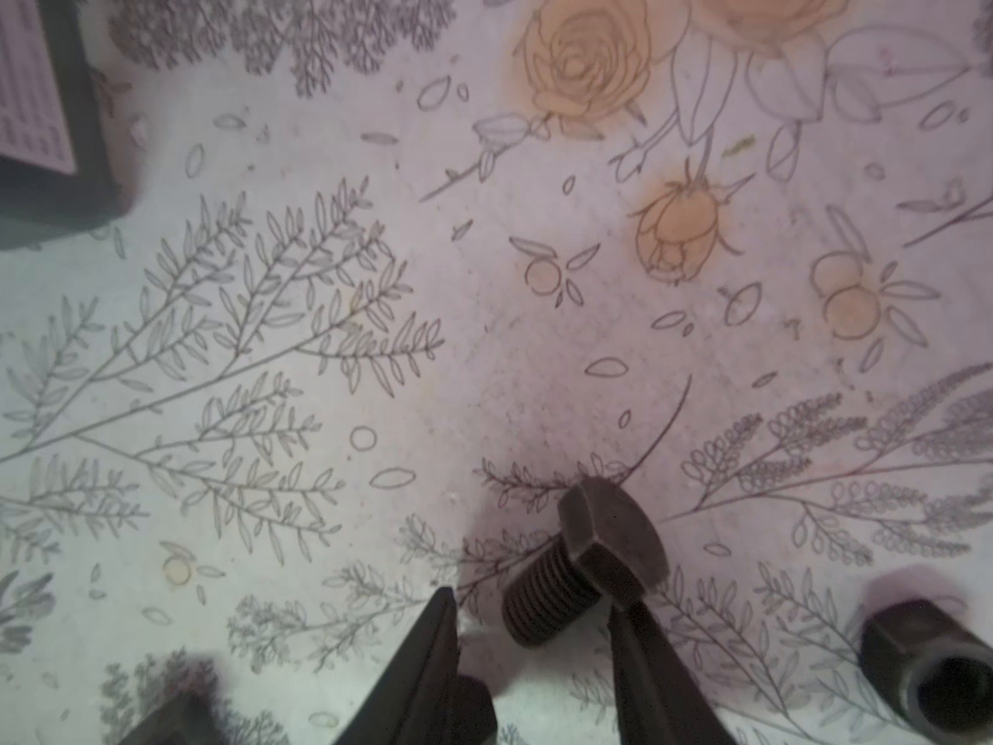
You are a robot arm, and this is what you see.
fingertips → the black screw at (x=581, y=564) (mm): 22
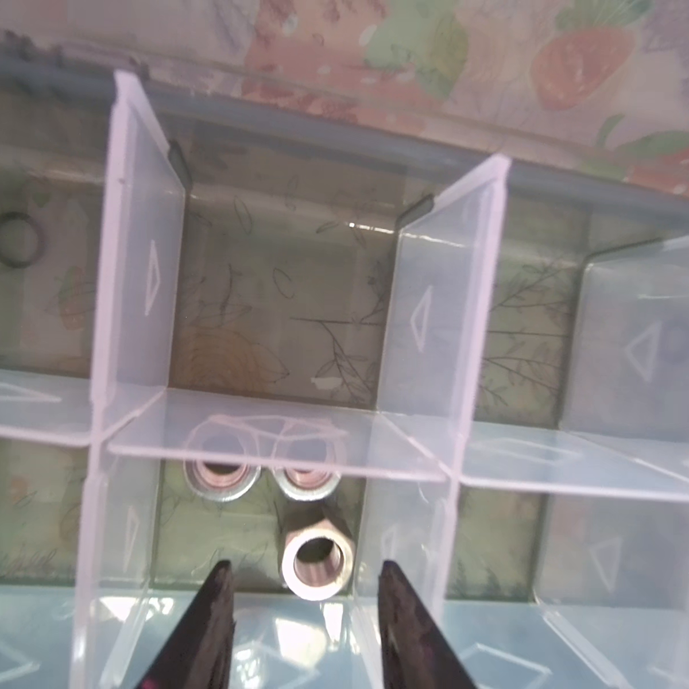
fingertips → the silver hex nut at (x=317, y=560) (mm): 43
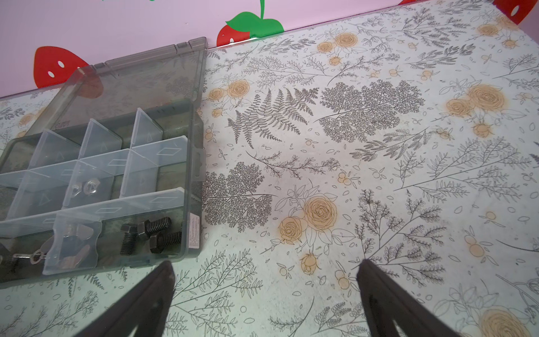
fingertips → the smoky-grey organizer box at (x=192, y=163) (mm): 167
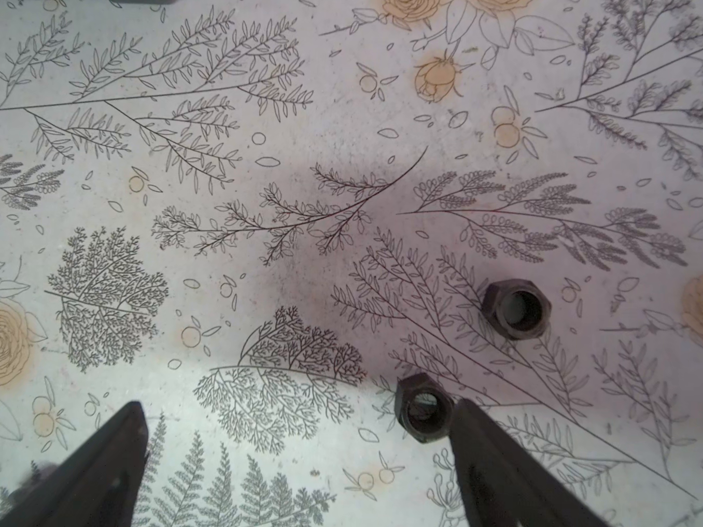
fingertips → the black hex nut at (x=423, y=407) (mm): 78
